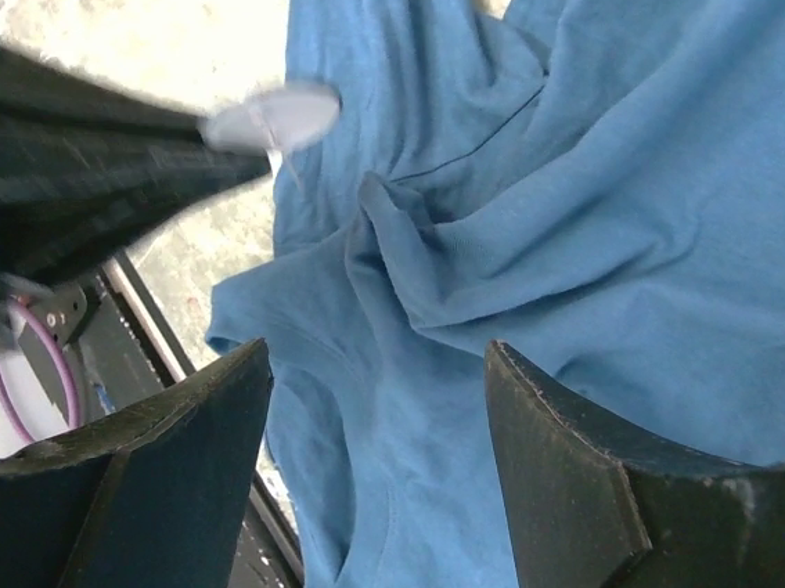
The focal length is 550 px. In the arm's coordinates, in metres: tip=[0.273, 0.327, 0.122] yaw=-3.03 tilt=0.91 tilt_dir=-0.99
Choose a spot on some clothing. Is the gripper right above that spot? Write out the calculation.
Clothing: pixel (579, 179)
Where the gripper would land: (449, 328)
Error right in the picture ≈ 0.040 m
Error up in the picture ≈ 0.051 m
Picture right, in the arm's axes = (cos(yaw), sin(yaw)) = (cos(-3.03), sin(-3.03)) = (-0.994, -0.111)
Picture up, in the arm's axes = (-sin(yaw), cos(yaw)) = (0.111, -0.994)
Move = error right × picture right + error up × picture up = 0.040 × (-0.994, -0.111) + 0.051 × (0.111, -0.994) = (-0.034, -0.055) m
New position = tip + move = (0.273, 0.327) + (-0.034, -0.055) = (0.239, 0.272) m
Distance to move = √((-0.034)² + (-0.055)²) = 0.065 m
Lined up (within 0.02 m)? 0.065 ≥ 0.02, so no
